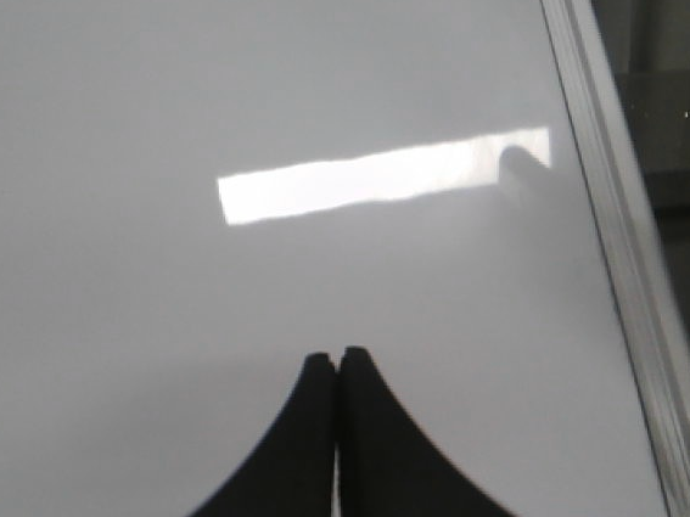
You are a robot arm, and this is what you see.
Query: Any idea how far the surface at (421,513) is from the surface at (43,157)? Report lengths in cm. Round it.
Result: ~23 cm
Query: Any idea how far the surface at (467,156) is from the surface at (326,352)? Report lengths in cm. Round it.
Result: ~10 cm
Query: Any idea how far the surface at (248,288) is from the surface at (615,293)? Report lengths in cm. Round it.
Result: ~13 cm
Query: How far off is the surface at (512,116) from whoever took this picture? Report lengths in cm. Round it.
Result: ~25 cm
